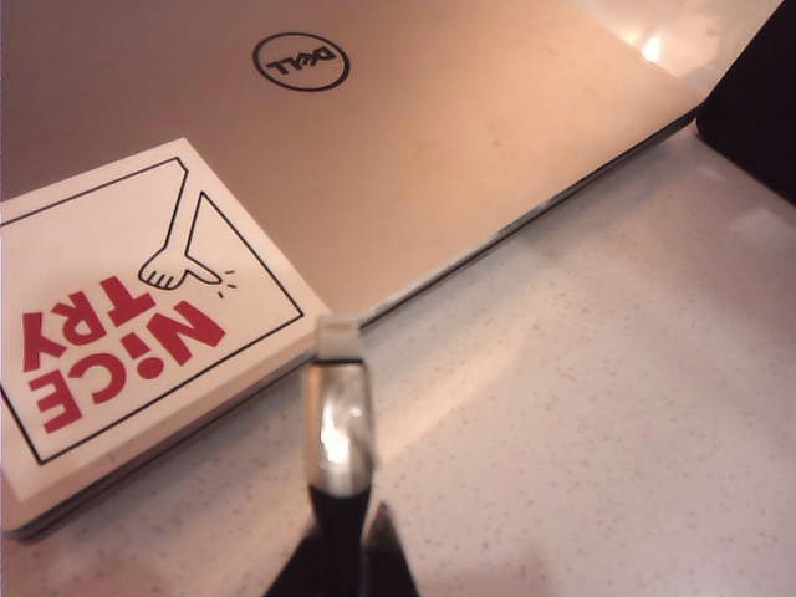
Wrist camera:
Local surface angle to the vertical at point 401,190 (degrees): 90 deg
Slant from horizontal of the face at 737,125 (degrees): 88 deg
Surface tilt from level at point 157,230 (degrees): 0 deg
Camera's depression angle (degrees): 56 deg
